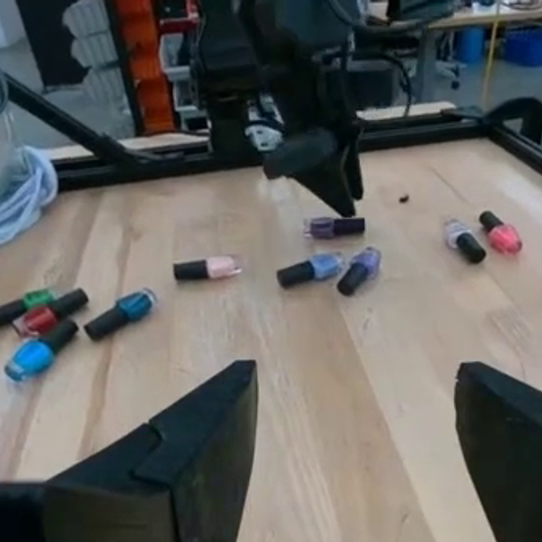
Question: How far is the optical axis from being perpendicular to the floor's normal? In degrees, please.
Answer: 33

